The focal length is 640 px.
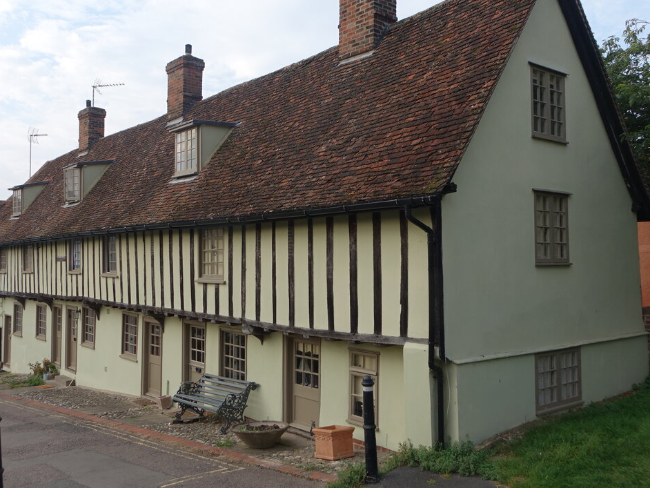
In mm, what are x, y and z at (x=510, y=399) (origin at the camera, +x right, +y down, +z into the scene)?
(2805, 2349, 9836)

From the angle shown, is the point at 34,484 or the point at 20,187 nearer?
the point at 34,484

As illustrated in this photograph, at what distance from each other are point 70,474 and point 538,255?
801 cm

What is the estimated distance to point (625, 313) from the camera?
12670 mm

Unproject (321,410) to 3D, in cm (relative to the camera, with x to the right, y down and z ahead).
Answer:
(-7, 286, 1113)

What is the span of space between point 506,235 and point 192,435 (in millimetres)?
6710

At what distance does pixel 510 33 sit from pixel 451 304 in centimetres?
448

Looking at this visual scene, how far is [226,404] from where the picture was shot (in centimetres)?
1190

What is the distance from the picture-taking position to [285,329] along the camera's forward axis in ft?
36.6

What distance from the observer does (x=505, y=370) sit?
979 centimetres

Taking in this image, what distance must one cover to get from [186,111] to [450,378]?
13.9 metres

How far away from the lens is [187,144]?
15.6m

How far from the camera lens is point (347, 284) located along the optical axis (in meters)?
10.1

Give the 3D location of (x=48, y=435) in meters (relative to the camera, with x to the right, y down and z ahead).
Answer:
(-5.27, 3.64, 12.21)

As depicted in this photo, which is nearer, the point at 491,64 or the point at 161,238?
the point at 491,64

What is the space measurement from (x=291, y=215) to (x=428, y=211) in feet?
8.06

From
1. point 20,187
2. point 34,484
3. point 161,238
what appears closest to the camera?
point 34,484

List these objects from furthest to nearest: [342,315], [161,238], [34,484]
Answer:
[161,238], [342,315], [34,484]

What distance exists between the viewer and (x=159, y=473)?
908cm

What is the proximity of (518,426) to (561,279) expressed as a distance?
2735 mm

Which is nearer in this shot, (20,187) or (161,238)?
(161,238)

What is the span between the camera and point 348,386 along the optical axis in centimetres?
1055

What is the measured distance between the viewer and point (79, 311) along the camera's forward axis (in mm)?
19649
